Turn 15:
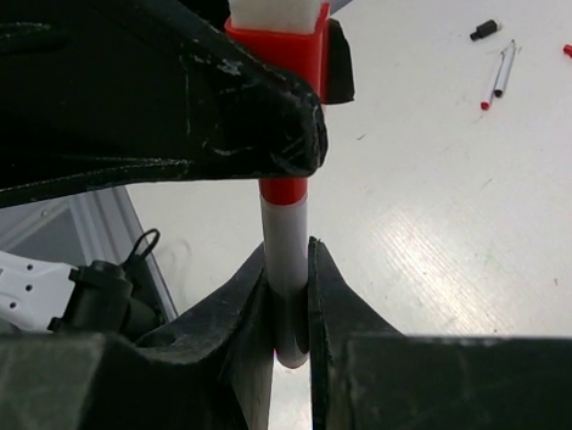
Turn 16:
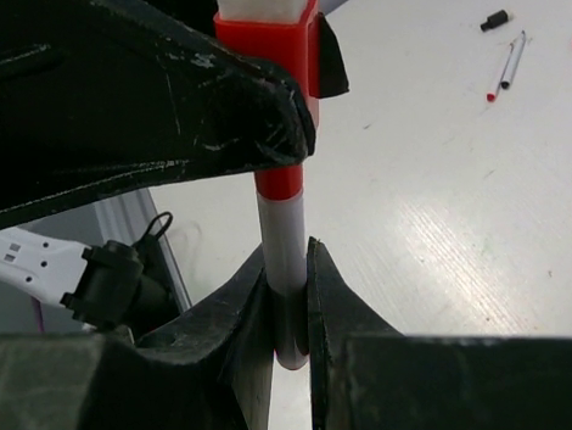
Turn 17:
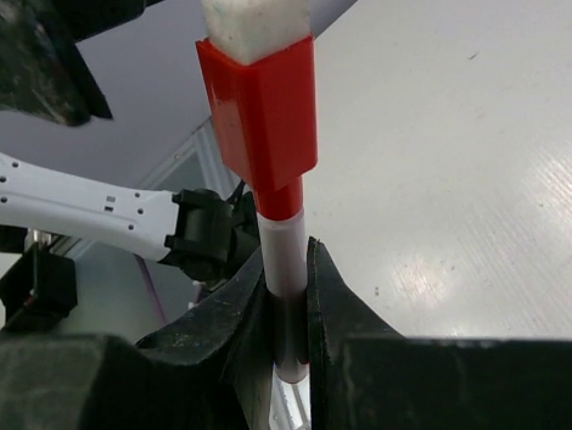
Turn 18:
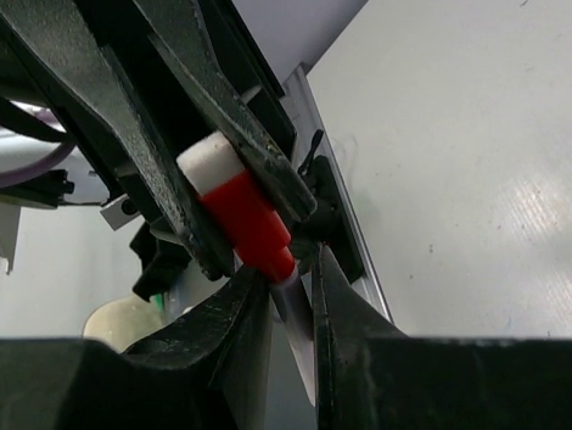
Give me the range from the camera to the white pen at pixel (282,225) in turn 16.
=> 10 cm.
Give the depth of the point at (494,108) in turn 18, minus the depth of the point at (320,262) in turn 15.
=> 37 cm.
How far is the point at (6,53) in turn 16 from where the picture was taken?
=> 7 cm.
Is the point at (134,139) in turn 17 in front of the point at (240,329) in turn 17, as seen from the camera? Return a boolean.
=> False
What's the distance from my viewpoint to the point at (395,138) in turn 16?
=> 59 cm.
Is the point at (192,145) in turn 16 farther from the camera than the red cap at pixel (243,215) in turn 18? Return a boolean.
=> False
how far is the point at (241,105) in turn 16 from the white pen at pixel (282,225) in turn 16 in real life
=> 4 cm.
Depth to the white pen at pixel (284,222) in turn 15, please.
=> 10 cm.
